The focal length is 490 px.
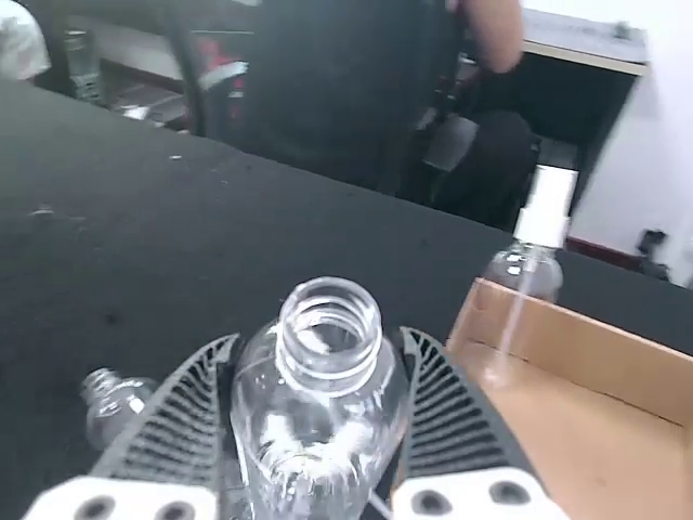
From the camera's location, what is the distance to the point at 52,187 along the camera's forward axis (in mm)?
432

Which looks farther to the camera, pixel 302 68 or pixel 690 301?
pixel 302 68

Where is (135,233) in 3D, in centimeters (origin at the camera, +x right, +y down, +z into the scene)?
(-16.2, -1.8, 39.4)

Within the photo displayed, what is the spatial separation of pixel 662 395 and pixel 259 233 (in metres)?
0.301

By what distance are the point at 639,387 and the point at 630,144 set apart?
39.84 inches

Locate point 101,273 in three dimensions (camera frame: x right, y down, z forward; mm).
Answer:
(-171, 12, 356)

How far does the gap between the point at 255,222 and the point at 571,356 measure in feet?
0.847

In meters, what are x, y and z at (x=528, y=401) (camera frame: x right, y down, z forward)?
(0.118, 0.090, 0.307)

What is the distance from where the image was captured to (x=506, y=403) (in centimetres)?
30.3

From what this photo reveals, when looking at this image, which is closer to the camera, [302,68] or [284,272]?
[284,272]

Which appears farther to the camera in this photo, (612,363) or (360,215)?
(360,215)

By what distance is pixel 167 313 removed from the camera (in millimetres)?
330

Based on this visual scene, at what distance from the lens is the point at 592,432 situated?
11.65 inches

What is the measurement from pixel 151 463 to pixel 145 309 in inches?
10.35

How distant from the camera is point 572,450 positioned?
0.285 metres

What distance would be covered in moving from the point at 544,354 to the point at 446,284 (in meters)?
0.088

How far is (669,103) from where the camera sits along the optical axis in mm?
1051

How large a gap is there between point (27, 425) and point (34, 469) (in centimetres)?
2.8

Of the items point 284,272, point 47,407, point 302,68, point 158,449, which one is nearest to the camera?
point 158,449

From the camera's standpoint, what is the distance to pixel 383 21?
645 millimetres

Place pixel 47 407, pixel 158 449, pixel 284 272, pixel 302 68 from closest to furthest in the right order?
pixel 158 449, pixel 47 407, pixel 284 272, pixel 302 68

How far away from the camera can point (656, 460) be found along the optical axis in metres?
0.285

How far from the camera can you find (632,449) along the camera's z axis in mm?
290
